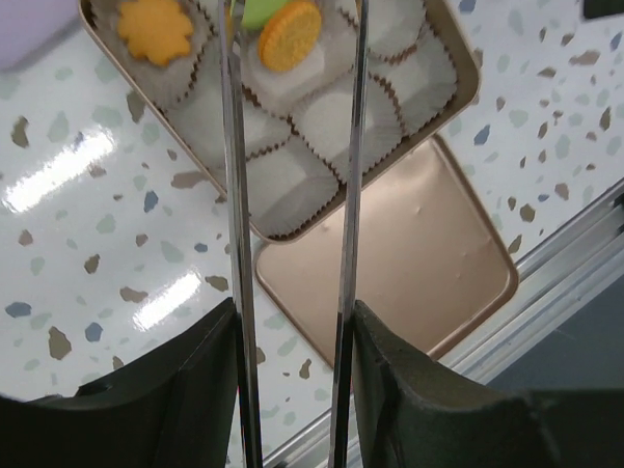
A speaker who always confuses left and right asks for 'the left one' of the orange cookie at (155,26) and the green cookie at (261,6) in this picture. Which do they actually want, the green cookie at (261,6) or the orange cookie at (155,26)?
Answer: The green cookie
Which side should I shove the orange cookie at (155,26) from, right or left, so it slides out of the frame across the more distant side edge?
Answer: Left
